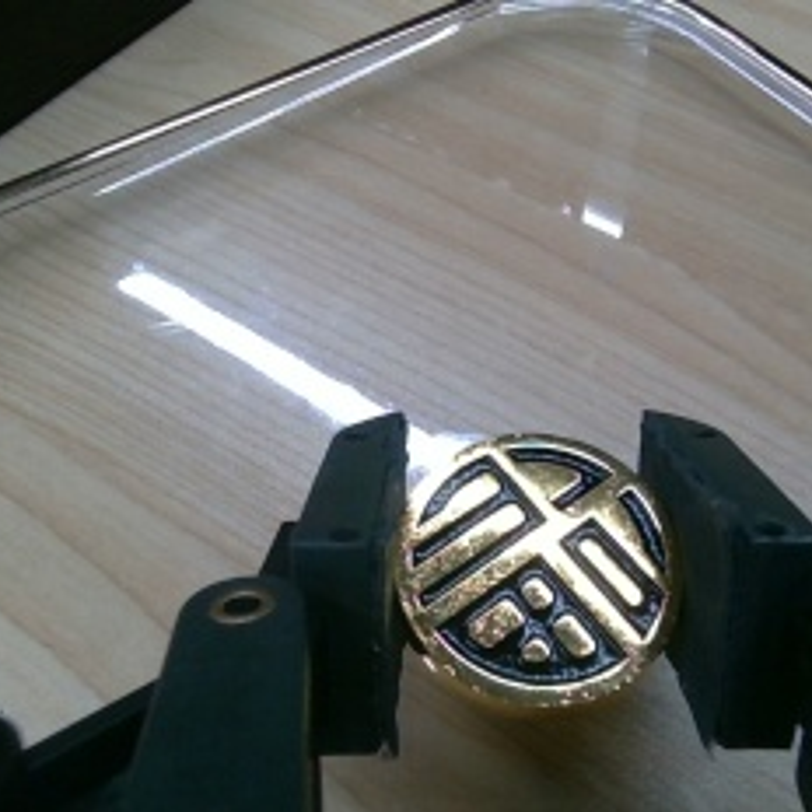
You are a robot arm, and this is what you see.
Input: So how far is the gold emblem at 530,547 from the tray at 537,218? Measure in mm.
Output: Approx. 97 mm.
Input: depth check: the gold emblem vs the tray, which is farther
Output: The tray.
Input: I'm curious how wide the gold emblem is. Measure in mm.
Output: Approx. 29 mm.
